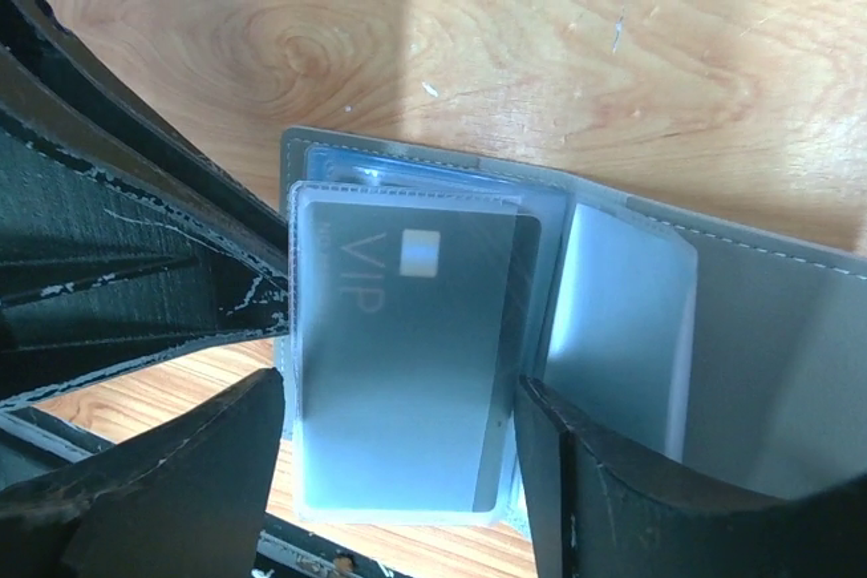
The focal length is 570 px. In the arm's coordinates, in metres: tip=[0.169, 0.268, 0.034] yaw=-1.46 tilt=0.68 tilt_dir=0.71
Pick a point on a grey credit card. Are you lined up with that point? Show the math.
Grey credit card: at (414, 262)
Spot straight below the gripper: (396, 384)
Offset right in the image ~ 0.008 m
Offset up in the image ~ 0.034 m
Image right, in the arm's axes = (cos(yaw), sin(yaw)) = (cos(-1.46), sin(-1.46)) = (0.111, -0.994)
Image up, in the arm's axes = (-sin(yaw), cos(yaw)) = (0.994, 0.111)
Move = offset right * image right + offset up * image up = 0.008 * (0.111, -0.994) + 0.034 * (0.994, 0.111) = (0.035, -0.004) m
Goal = tip + move = (0.169, 0.268) + (0.035, -0.004) = (0.204, 0.264) m
Length of the move = sqrt(0.035**2 + (-0.004)**2) = 0.035 m
Lined up (within 0.02 m)? 0.035 >= 0.02, so no
